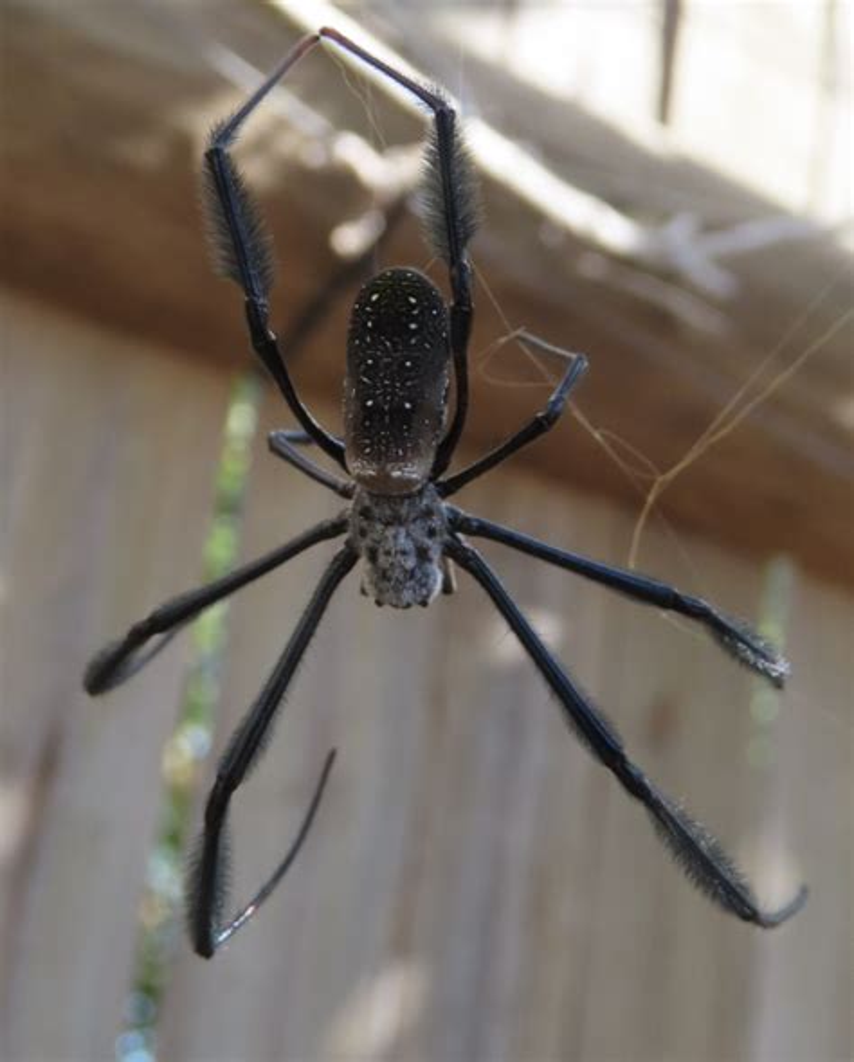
Measure longest side of the spider near (409, 503). Reply in plain English. Answer: It's 100 millimeters long.
